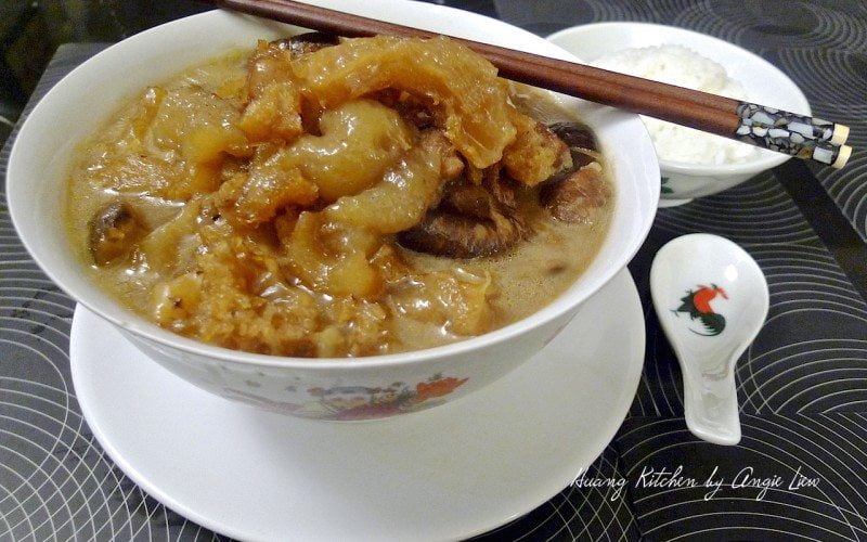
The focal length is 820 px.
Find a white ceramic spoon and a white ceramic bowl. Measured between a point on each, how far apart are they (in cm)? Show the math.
White ceramic spoon: pixel (709, 324), depth ≈ 27.6 cm
White ceramic bowl: pixel (710, 49), depth ≈ 41.1 cm
Gap in the image plane ≈ 13.7 cm
Depth gap = 41.1 − 27.6 = 13.5 cm
Distance = √(gap in the image plane² + depth gap²) = √(13.7² + 13.5²) = 19.2 cm
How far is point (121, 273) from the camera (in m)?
0.20
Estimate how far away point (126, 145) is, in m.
0.23
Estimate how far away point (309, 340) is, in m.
0.19
